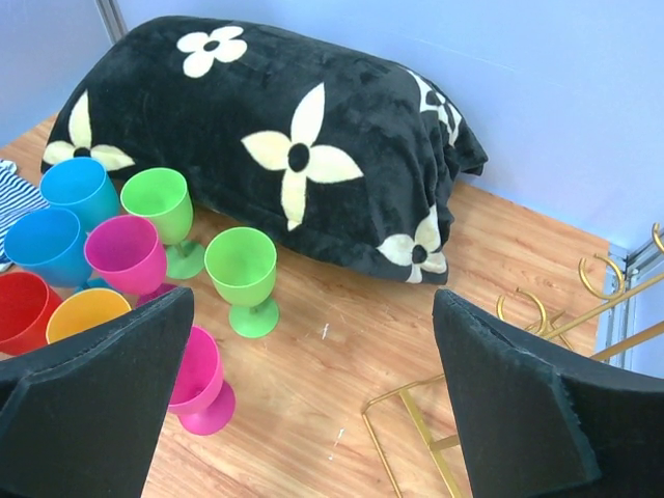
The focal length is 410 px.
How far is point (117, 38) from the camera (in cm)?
93.7
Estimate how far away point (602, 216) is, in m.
0.723
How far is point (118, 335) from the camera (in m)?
0.097
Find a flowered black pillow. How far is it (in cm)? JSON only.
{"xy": [319, 142], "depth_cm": 50.5}
